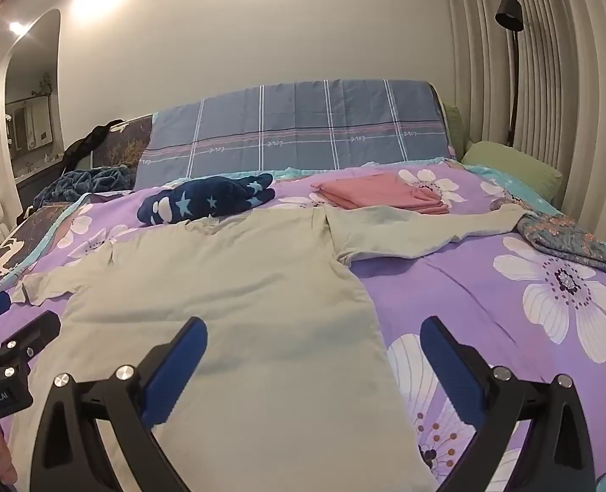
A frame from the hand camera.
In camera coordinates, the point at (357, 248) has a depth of 34.0 cm.
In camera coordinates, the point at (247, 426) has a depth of 16.8 cm.
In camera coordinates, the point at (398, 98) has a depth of 108.2 cm.
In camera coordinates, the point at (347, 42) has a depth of 110.4 cm.
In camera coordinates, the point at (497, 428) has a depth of 4.0 cm.
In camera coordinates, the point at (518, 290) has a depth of 22.5 cm.
